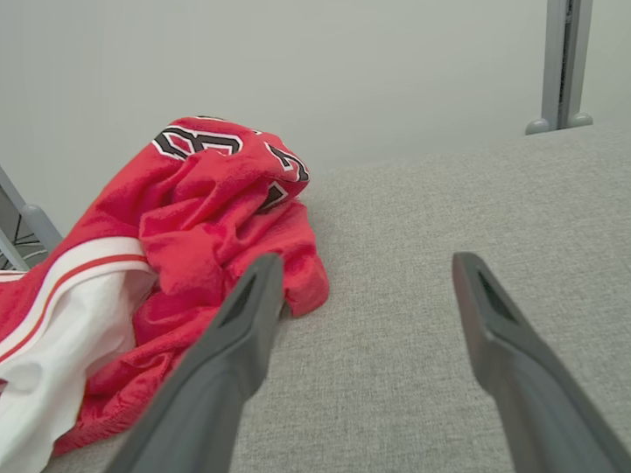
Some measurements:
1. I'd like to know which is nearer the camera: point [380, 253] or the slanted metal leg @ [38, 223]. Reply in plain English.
Between point [380, 253] and the slanted metal leg @ [38, 223], the one more in the foreground is point [380, 253].
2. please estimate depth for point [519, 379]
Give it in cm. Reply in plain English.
Point [519, 379] sits 7.0 cm from the camera.
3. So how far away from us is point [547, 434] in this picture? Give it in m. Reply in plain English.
Seen from the camera, point [547, 434] lies at a depth of 0.060 m.
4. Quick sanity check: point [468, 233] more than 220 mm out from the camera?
yes
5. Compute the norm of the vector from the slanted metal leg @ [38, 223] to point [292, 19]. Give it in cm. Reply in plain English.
The distance from the slanted metal leg @ [38, 223] to point [292, 19] is 66.7 cm.
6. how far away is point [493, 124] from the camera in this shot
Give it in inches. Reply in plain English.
Along the camera's viewing axis, point [493, 124] is 28.2 in out.
